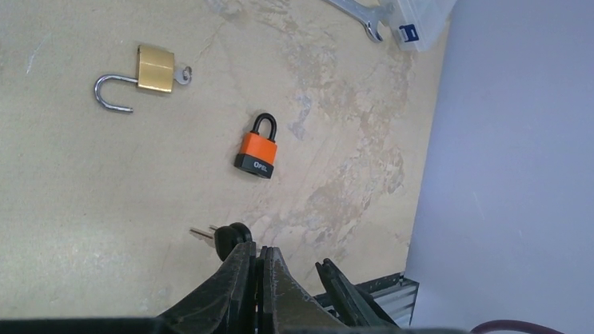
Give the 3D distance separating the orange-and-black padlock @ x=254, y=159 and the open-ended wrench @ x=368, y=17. ~28 cm
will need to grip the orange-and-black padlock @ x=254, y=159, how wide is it ~4 cm
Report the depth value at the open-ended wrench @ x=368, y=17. ~49 cm
